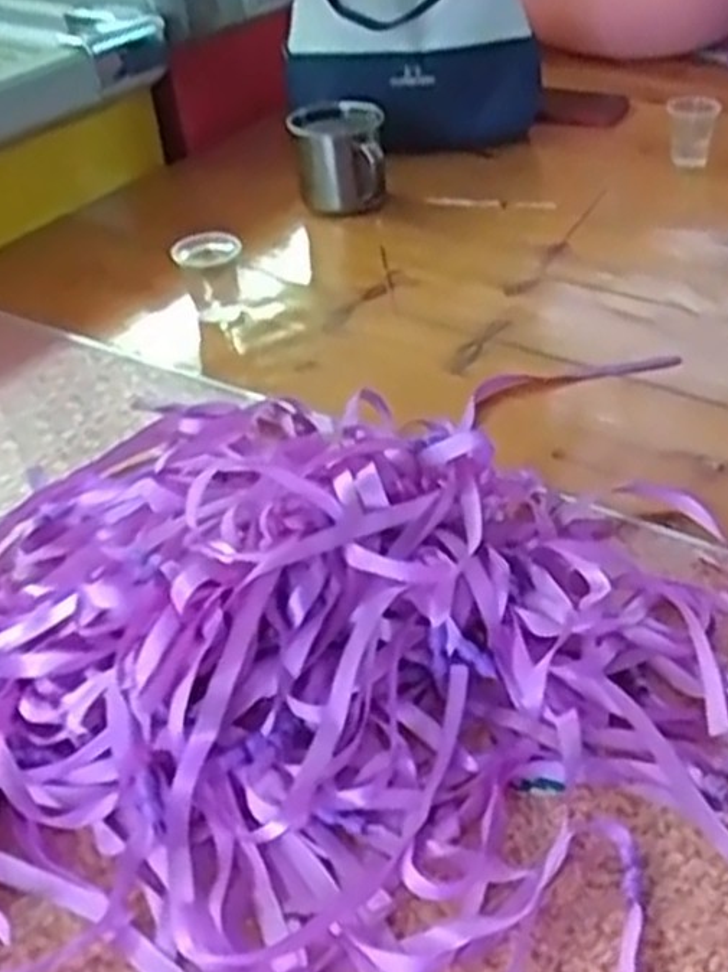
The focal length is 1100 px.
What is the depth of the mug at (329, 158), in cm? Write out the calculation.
Edge pixels: (339, 100), (338, 217)
True size ~ 10.7 cm
Apparent size = sqrt((339 - 338)**2 + (217 - 100)**2) = 117 px
Distance from the camera = focal length * true size / apparent size = 1100 * 10.7 / 117 = 100.6 cm
